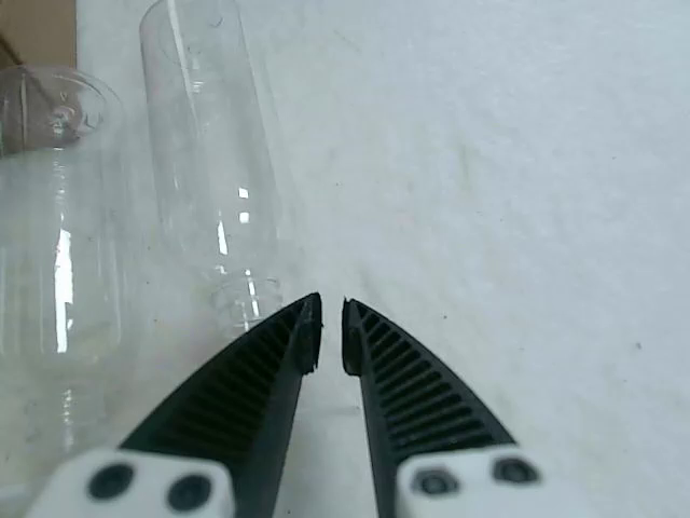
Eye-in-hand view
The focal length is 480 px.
Is the point at x=621, y=112 further away from the camera than the point at x=451, y=234? Reply YES or NO. -> YES.
Is the point at x=161, y=447 further away from the camera than the point at x=129, y=189? Reply YES or NO. -> NO.
Is the point at x=254, y=400 further away from the camera than the point at x=554, y=236? Reply YES or NO. -> NO.
distance from the point at x=254, y=400 to the point at x=189, y=137? -> Approx. 14.5 cm.
